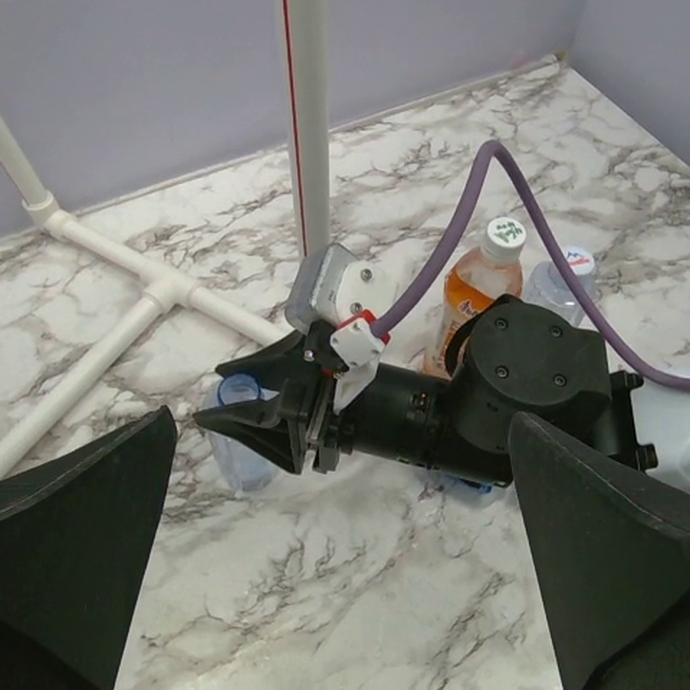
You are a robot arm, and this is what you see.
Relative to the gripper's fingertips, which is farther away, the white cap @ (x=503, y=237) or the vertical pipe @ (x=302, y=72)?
the white cap
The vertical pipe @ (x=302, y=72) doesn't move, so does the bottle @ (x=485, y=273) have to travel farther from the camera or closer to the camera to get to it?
closer
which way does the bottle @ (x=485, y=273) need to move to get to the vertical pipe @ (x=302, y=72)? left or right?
left
